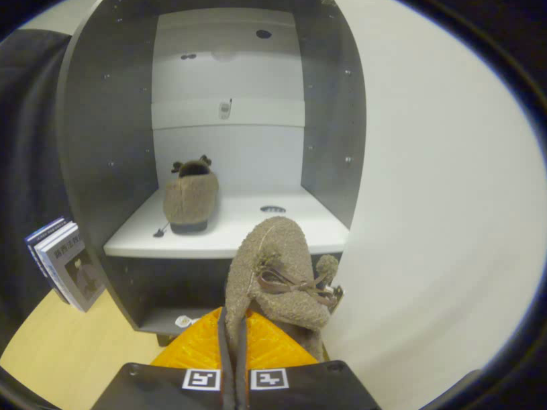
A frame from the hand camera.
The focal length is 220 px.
Input: Distance from the point at (158, 300) to the shoe cabinet at (105, 143)? (Unit: cm) Reply in plain English. If something is missing from the image, reply "skip".
Output: From the shoe cabinet at (105, 143) to the point at (158, 300) it is 34.3 cm.
Input: At which pixel can you see a white shelf, and how far away, in cm? If something is missing from the image, reply "skip".
Output: (230, 233), 26.5 cm
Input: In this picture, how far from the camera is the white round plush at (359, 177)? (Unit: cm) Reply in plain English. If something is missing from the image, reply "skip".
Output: skip
